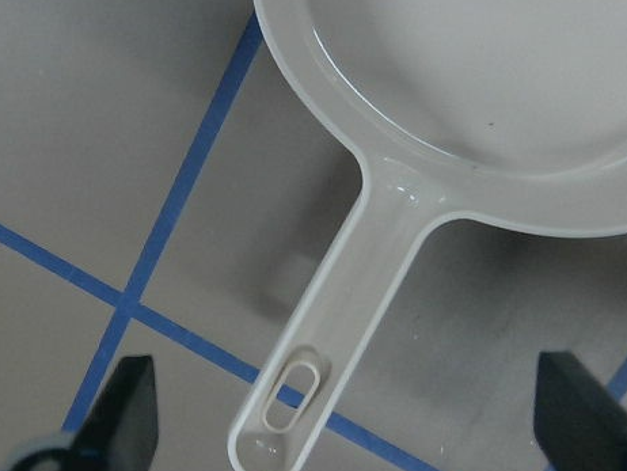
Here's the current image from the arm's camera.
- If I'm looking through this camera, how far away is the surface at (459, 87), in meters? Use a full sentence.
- The camera is separated from the surface at (459, 87) by 0.293 meters.
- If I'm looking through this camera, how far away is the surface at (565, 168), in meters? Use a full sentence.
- The camera is separated from the surface at (565, 168) by 0.296 meters.
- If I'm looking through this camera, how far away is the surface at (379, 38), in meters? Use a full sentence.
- The camera is separated from the surface at (379, 38) by 0.291 meters.
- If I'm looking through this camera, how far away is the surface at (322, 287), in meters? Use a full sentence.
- The camera is separated from the surface at (322, 287) by 0.244 meters.
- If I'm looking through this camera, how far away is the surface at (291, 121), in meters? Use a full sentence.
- The camera is separated from the surface at (291, 121) by 0.310 meters.
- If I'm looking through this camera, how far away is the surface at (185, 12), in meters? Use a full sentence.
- The camera is separated from the surface at (185, 12) by 0.303 meters.
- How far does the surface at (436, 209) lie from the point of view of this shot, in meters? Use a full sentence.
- From the lens, the surface at (436, 209) is about 0.242 meters away.
